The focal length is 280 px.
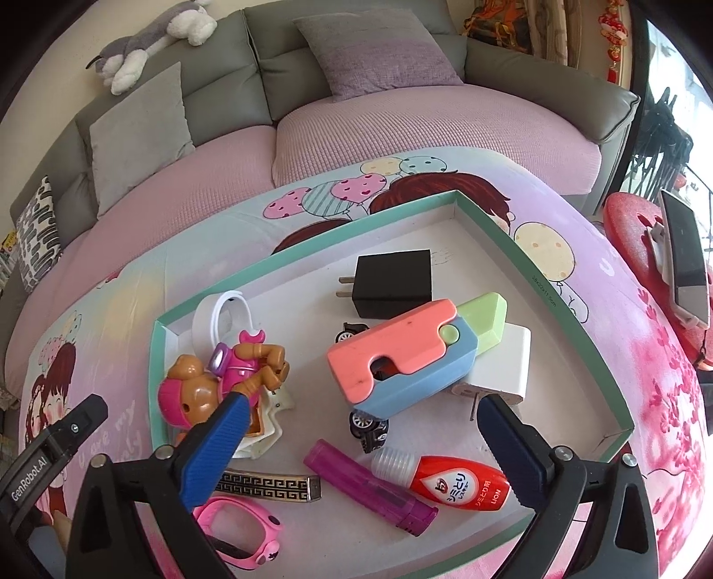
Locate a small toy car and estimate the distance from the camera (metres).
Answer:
(370, 430), 0.124 metres

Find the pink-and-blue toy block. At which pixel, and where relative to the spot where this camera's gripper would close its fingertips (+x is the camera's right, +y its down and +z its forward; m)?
(396, 356), offset (0.015, -0.018, -0.009)

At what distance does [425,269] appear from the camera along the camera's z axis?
0.554ft

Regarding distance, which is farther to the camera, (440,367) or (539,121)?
(539,121)

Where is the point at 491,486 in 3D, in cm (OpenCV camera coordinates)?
(6.5, 8.6, 10.7)

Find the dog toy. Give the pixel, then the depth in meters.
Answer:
[223,378], 0.126 meters

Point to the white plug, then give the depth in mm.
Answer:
[503,365], 131 mm

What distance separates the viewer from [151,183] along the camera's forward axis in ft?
1.627

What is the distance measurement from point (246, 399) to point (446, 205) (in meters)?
0.211

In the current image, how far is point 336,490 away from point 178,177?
0.669m

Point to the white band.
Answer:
(223, 316)

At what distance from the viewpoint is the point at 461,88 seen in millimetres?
543

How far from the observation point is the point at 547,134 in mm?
393

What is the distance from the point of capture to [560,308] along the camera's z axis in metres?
0.146

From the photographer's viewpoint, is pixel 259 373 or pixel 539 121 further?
pixel 539 121

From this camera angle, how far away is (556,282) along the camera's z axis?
0.573ft

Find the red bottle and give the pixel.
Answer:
(454, 479)

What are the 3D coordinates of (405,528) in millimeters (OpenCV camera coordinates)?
(23, 114, 111)

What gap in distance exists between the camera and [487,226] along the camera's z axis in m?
0.192

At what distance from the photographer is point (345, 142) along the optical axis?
39.0 cm

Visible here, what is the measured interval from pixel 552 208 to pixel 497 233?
116 millimetres

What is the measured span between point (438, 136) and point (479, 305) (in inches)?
15.19
